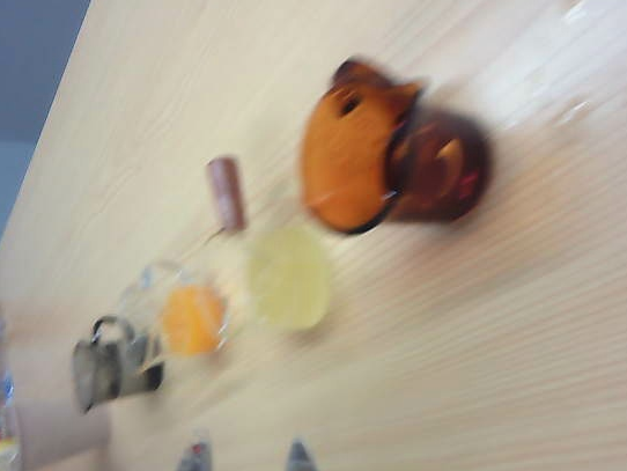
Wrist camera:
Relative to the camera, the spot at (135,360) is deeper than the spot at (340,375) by 15.9 cm.
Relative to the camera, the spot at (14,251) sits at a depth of 91.9 cm.
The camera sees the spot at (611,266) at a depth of 18.9 cm.
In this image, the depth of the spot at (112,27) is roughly 54.7 cm.
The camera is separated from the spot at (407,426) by 25.8 cm.
